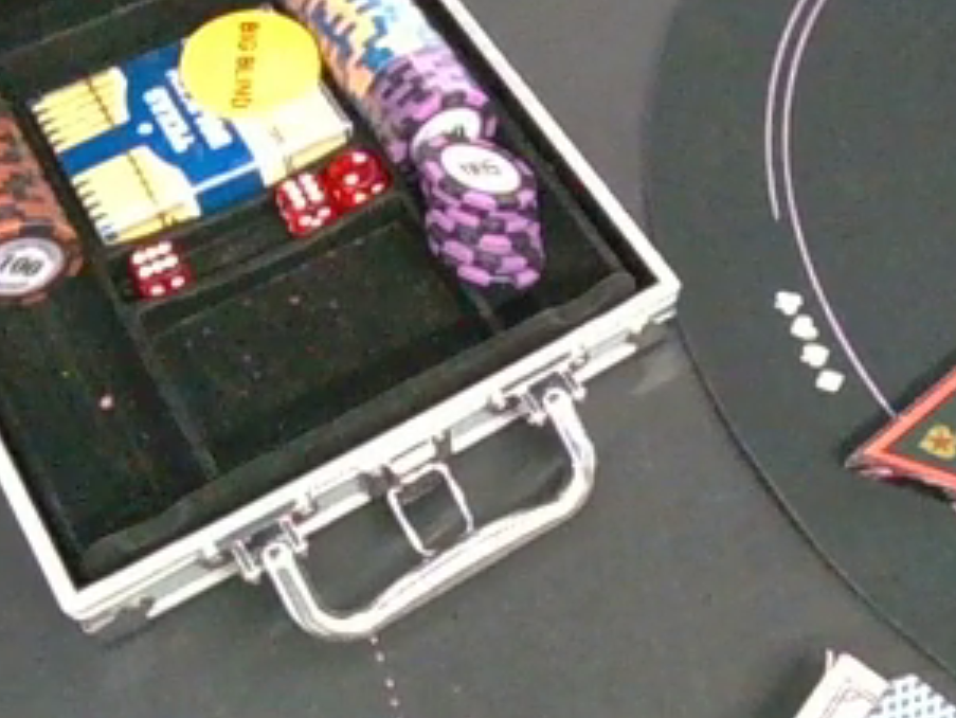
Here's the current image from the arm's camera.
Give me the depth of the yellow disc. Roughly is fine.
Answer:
Maybe 433 mm.
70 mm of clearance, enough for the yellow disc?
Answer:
yes
